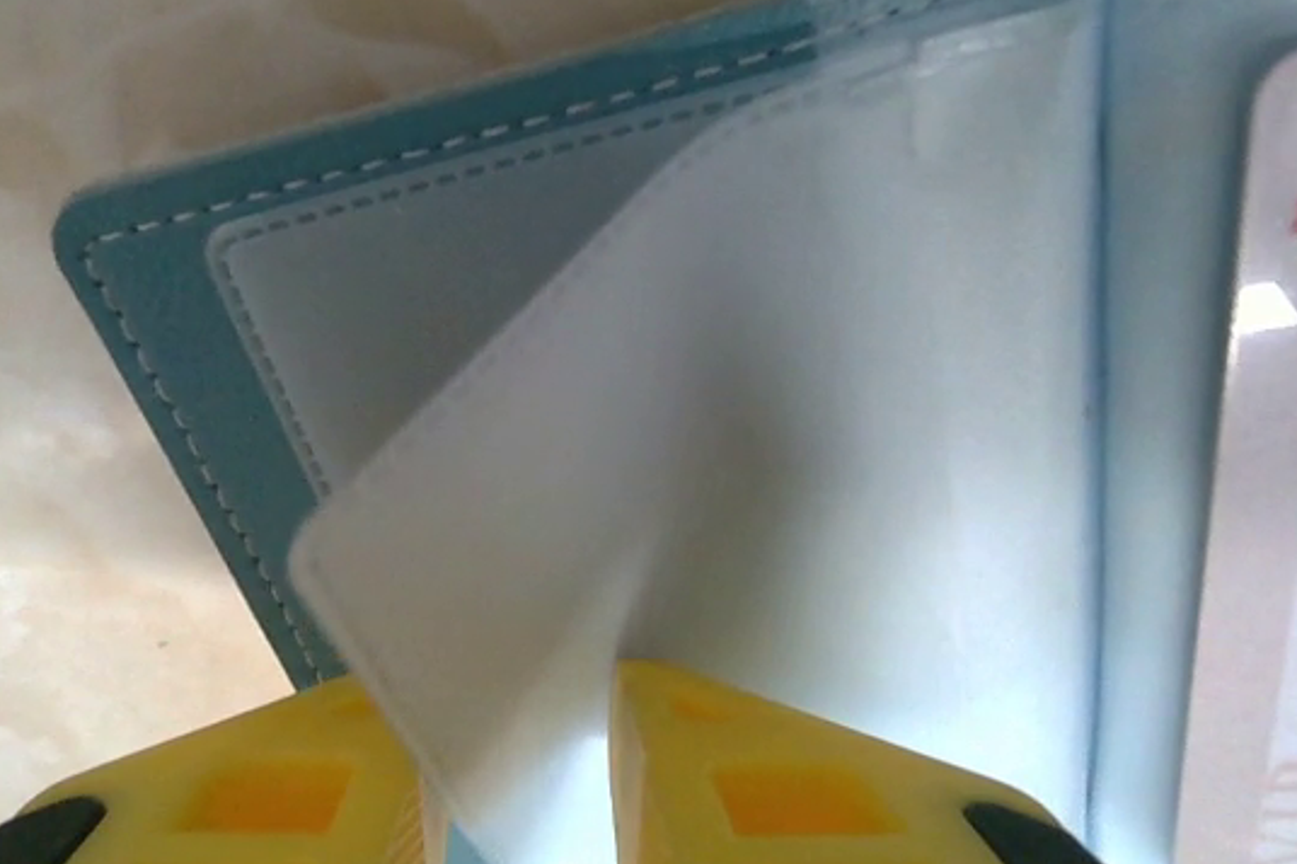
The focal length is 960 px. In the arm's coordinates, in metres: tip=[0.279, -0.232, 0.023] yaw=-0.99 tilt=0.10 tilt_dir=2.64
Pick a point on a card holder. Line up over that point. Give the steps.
Card holder: at (180, 352)
Going straight down, the gripper lands at: (531, 704)
Error right in the image ~ -0.033 m
Error up in the image ~ 0.034 m
Image right, in the arm's axes = (cos(yaw), sin(yaw)) = (cos(-0.99), sin(-0.99)) = (0.549, -0.836)
Image up, in the arm's axes = (-sin(yaw), cos(yaw)) = (0.836, 0.549)
Move = error right * image right + error up * image up = -0.033 * (0.549, -0.836) + 0.034 * (0.836, 0.549) = (0.010, 0.046) m
Target = tip + move = (0.279, -0.232) + (0.010, 0.046) = (0.289, -0.186) m
Distance to move = sqrt(0.010**2 + 0.046**2) = 0.047 m
Lined up already (within 0.02 m)? 0.047 >= 0.02, so no
